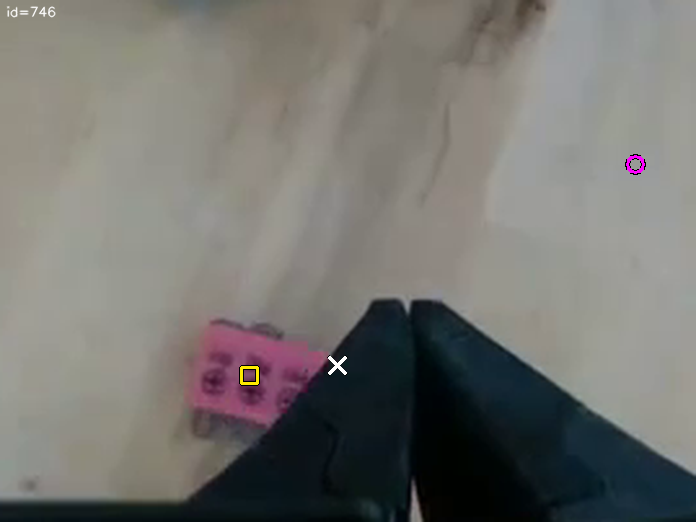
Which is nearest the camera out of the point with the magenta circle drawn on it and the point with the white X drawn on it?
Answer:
The point with the white X drawn on it
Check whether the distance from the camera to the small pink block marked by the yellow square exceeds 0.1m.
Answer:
Yes
